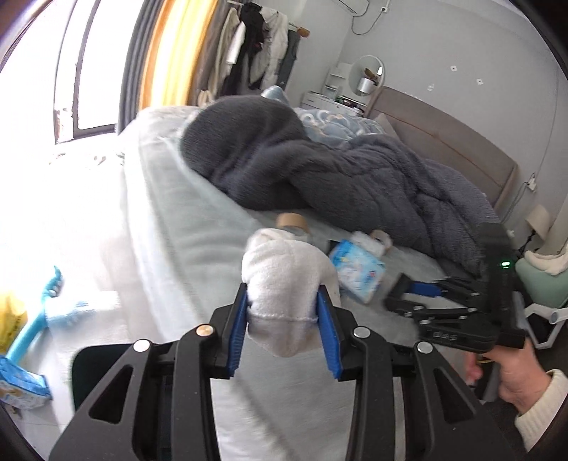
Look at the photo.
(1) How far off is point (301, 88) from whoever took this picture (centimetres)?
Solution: The depth is 210.0 centimetres.
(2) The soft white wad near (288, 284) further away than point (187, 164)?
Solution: nope
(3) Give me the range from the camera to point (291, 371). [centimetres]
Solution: 16.5 centimetres.
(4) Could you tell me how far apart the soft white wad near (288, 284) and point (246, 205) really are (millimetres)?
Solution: Just about 251 millimetres.
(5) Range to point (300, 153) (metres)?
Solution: I'd estimate 0.312 metres.
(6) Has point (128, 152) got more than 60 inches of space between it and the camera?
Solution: nope
